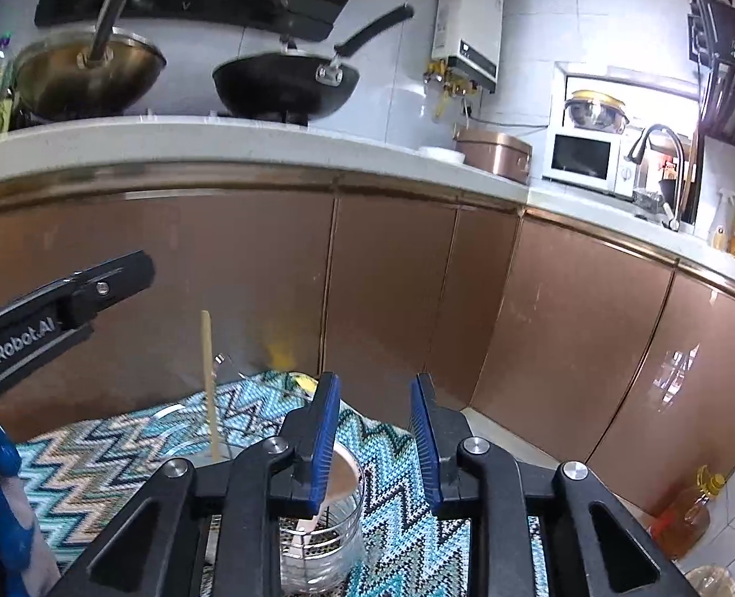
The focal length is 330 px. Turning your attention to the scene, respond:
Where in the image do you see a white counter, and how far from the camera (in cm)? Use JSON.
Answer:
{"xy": [259, 141], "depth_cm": 33.6}

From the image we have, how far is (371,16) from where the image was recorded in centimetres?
87.4

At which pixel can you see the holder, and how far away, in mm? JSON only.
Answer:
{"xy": [324, 545], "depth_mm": 166}

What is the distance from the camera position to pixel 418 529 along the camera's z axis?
26.0 cm

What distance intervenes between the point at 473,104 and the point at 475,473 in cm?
165.6

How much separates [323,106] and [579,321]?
78.7cm

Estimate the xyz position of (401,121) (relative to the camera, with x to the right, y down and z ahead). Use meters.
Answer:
(0.127, -0.677, 1.140)

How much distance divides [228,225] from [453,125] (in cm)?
128.9

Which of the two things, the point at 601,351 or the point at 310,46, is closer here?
the point at 601,351

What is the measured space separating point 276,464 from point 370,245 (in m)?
0.46

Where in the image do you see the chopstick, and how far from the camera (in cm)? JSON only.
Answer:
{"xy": [209, 383], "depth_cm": 19.9}

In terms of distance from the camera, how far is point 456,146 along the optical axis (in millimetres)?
1241

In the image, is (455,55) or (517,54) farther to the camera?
(517,54)

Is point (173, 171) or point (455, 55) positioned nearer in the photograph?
point (173, 171)

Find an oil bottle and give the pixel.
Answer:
(685, 518)

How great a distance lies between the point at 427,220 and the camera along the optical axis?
0.58m

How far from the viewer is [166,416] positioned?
1.110ft

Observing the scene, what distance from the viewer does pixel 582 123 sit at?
100.9 cm

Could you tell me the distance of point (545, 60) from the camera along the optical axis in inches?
41.69

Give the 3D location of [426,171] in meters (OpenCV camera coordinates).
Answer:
(0.097, -0.211, 0.521)

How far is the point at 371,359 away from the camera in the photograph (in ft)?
2.03
